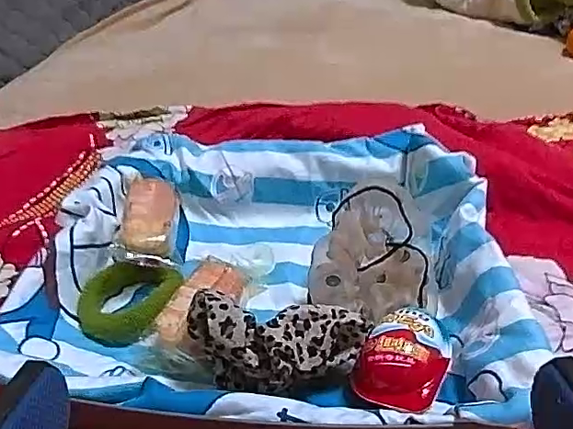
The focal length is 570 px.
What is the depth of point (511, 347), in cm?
27.5
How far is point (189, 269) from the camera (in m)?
0.42
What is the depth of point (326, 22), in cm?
96.5
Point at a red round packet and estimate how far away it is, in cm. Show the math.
Location: (403, 361)
Opposite edges: (364, 342), (444, 378)
Apparent size = √((444 − 364)² + (378 − 342)²) = 88 px
Actual size ≈ 4.7 cm
Depth = focal length × actual size ÷ apparent size = 570 × 4.7 ÷ 88 = 30.4 cm
